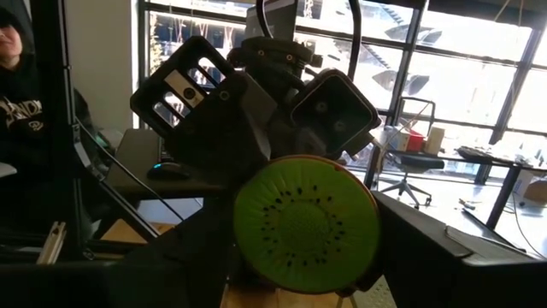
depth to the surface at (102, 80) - 297.0cm
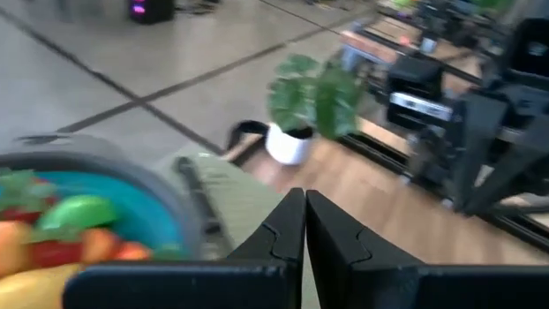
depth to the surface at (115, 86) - 227.4cm
